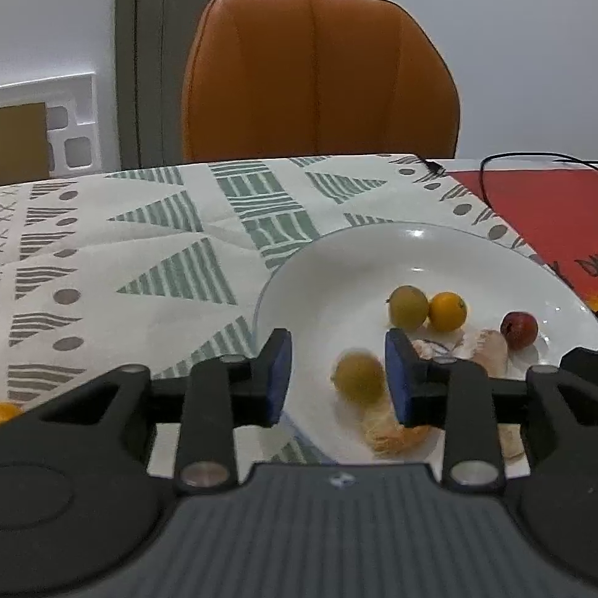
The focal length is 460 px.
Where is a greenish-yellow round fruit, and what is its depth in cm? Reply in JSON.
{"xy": [407, 306], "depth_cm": 26.9}
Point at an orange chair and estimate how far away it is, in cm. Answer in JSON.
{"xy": [320, 78], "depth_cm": 72.1}
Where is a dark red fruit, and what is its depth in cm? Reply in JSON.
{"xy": [518, 329], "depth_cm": 26.4}
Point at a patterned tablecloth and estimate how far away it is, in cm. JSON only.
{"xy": [36, 251], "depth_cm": 28.8}
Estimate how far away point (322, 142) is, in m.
0.756
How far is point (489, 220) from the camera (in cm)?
38.5
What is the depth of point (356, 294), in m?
0.290
